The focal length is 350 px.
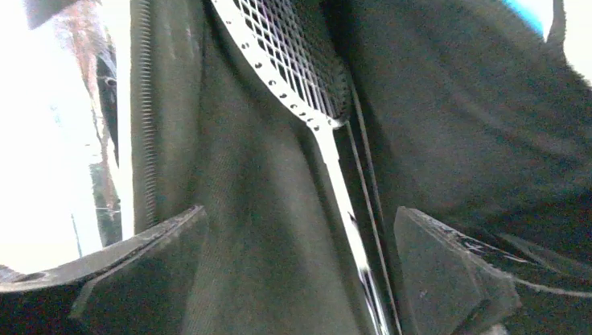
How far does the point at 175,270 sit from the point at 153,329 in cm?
2.2

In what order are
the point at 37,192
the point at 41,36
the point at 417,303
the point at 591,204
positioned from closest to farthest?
the point at 591,204
the point at 417,303
the point at 37,192
the point at 41,36

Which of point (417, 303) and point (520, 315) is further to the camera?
point (417, 303)

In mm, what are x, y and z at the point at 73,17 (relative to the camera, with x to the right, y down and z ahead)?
(-214, -144, 336)

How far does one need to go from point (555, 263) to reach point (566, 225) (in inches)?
0.47

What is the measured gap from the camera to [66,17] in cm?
33.6

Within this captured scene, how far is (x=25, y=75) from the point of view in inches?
12.46

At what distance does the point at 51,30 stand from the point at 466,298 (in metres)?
0.40

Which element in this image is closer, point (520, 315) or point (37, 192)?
point (520, 315)

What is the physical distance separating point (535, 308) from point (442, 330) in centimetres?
4.6

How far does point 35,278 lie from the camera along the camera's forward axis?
0.08 meters

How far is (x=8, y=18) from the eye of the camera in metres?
0.34

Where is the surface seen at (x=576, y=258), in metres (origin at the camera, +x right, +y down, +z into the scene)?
(0.076, 0.025, 0.091)

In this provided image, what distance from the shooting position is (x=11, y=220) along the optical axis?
0.910 feet

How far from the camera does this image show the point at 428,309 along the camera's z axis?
0.367 ft

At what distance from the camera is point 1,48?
0.33 m

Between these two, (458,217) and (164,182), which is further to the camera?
(164,182)

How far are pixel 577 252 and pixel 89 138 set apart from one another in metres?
0.33

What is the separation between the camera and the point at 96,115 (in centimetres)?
30.5

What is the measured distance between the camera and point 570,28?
33.6 cm

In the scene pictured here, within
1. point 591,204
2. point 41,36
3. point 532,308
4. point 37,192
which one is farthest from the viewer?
point 41,36

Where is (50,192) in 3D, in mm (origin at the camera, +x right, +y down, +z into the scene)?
(-201, 20, 284)

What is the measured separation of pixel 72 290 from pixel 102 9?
354 millimetres
